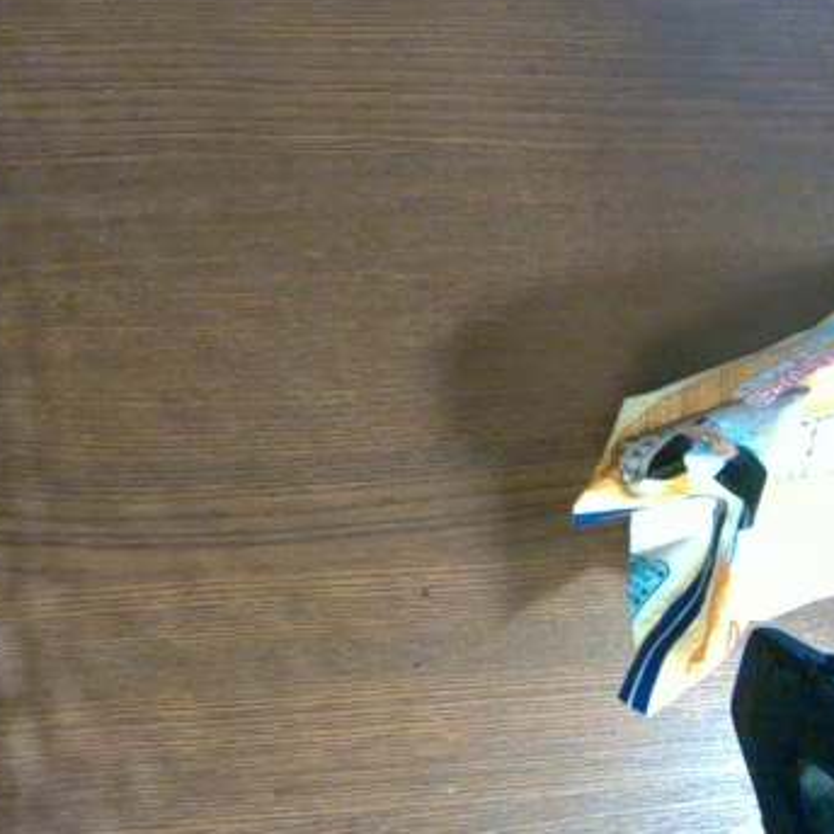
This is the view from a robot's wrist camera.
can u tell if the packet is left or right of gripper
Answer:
right
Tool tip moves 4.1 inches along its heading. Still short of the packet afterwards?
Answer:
yes
